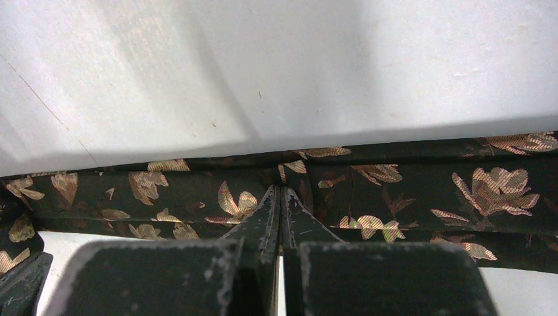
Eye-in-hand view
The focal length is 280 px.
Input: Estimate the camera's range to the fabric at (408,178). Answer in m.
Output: around 0.127 meters
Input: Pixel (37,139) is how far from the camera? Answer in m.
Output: around 0.182 meters
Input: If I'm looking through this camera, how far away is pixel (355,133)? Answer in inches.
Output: around 5.2 inches
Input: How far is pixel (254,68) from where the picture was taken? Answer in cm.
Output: around 13.0 centimeters
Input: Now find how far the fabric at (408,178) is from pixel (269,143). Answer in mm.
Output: around 68 millimeters
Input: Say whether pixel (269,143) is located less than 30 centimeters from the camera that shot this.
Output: yep
